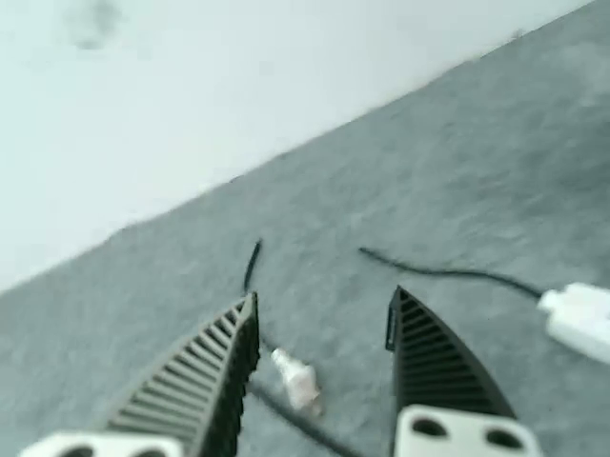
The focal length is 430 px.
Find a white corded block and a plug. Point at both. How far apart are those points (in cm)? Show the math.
White corded block: pixel (577, 308), depth ≈ 22.3 cm
Plug: pixel (299, 381), depth ≈ 25.1 cm
Difference in the image plane ≈ 15.2 cm
Depth difference = 25.1 - 22.3 = 2.8 cm
Total distance = √(difference in the image plane² + depth difference²) = √(15.2² + 2.8²) = 15.5 cm
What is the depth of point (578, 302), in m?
0.225
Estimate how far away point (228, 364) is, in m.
0.094
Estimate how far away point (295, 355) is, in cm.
28.3
